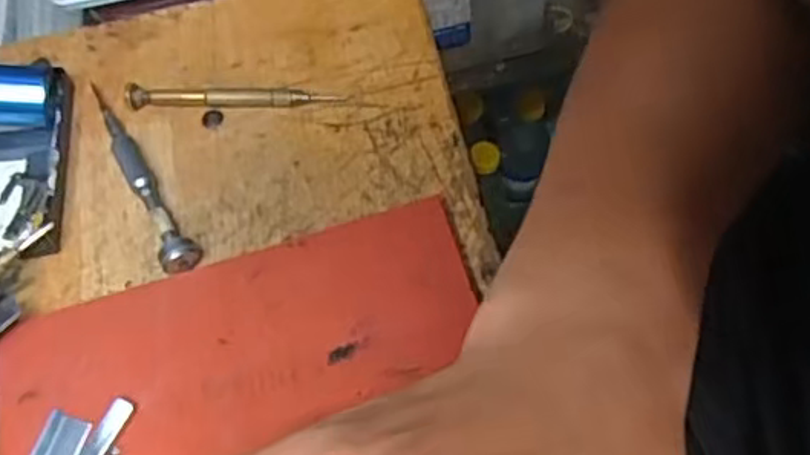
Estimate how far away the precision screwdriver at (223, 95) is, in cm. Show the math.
Edge pixels: (125, 96), (347, 98)
Real span across the line of sight ≈ 11.2 cm
Apparent span = √((347 - 125)² + (98 - 96)²) = 222 px
Focal length ≈ 870 px
Depth = focal length × real span / apparent span = 870 × 11.2 / 222 = 43.9 cm
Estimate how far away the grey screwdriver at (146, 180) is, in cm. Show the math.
Edge pixels: (93, 84), (176, 274)
Real span across the line of sight ≈ 10.0 cm
Apparent span = √((176 - 93)² + (274 - 84)²) = 207 px
Depth = focal length × real span / apparent span = 870 × 10.0 / 207 = 42.0 cm
